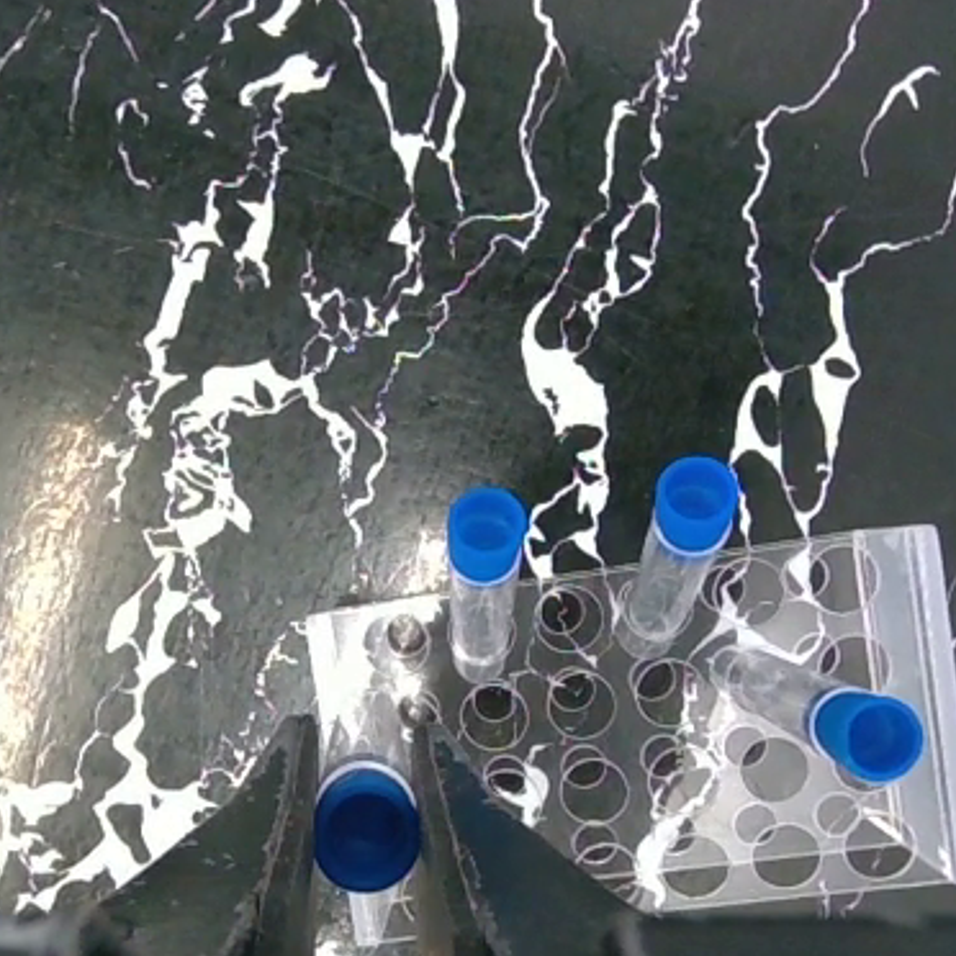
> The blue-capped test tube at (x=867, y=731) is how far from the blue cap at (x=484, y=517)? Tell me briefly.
About 7 cm.
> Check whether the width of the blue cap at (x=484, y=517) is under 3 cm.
yes
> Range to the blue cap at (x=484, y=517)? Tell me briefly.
Somewhere near 17 cm.
